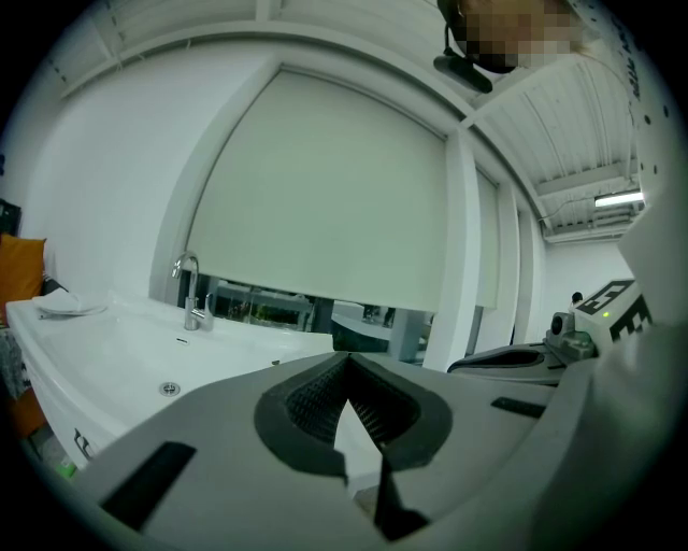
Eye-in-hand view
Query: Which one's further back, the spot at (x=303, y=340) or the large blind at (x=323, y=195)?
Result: the large blind at (x=323, y=195)
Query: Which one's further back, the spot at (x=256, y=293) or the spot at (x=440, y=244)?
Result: the spot at (x=256, y=293)
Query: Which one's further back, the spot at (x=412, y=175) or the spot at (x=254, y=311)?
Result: the spot at (x=254, y=311)
